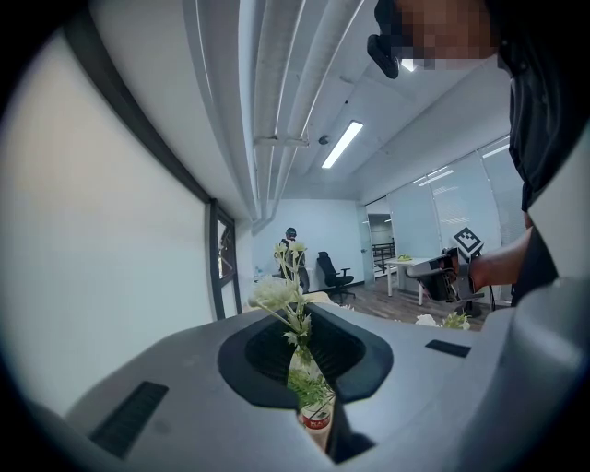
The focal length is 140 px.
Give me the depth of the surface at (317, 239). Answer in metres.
3.325 metres
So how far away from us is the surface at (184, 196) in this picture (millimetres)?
864 millimetres
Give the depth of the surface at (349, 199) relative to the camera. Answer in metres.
3.696 metres
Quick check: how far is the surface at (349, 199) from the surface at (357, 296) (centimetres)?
252.3 centimetres
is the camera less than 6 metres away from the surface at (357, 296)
yes
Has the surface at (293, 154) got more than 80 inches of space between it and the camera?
no
